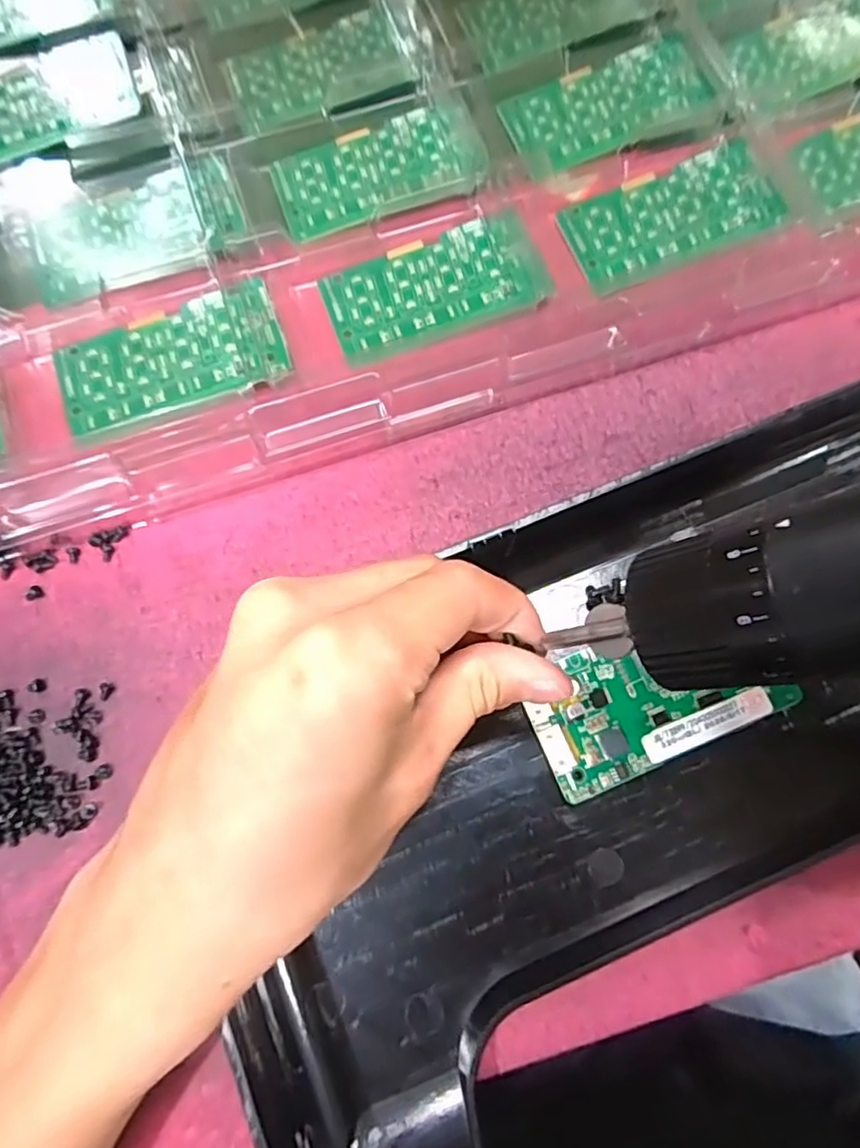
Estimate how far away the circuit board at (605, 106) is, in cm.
30.4
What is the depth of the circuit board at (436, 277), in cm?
27.9
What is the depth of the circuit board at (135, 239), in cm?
28.3
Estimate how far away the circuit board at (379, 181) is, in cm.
29.3
